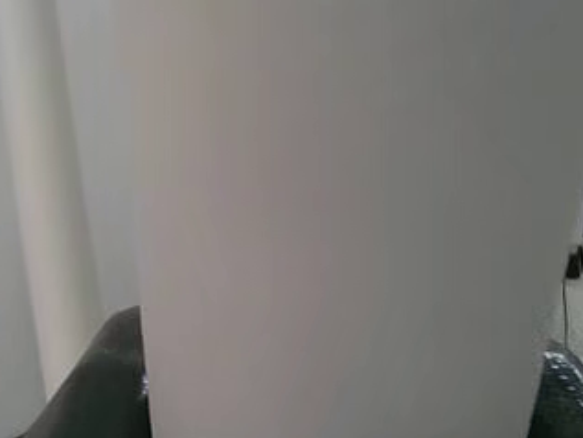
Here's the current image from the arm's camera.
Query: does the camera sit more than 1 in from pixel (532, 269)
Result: Yes.
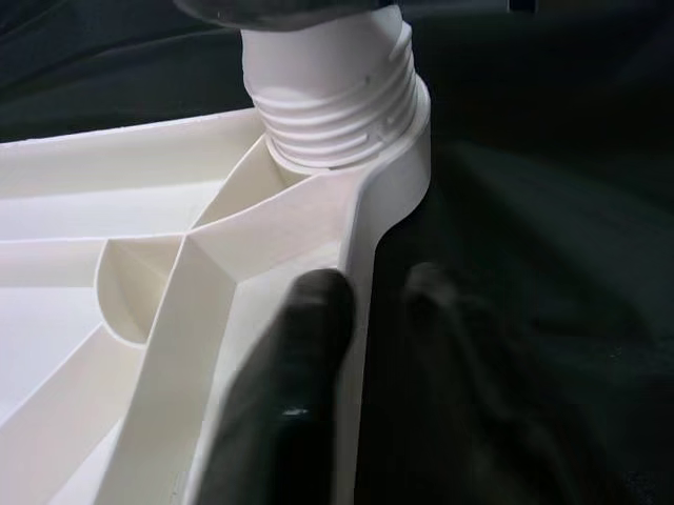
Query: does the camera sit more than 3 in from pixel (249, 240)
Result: Yes.
